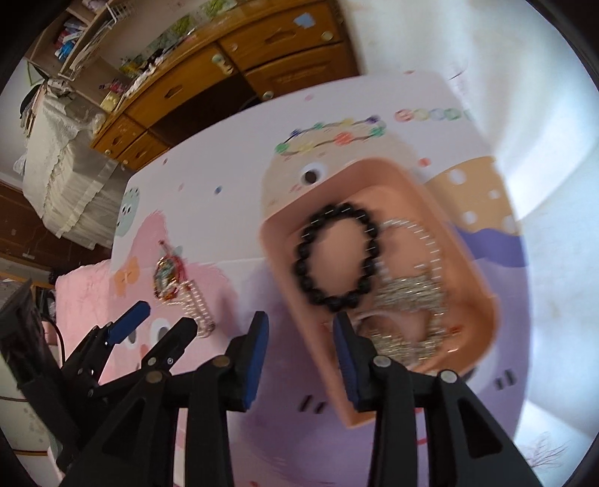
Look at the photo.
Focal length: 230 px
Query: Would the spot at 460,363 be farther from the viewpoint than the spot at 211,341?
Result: No.
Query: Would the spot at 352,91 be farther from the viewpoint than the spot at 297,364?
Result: Yes.
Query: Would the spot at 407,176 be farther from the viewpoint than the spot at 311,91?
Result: No.
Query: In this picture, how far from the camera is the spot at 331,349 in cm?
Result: 18.0
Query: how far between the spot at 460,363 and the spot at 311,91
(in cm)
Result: 35.9
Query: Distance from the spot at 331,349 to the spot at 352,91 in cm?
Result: 30.8
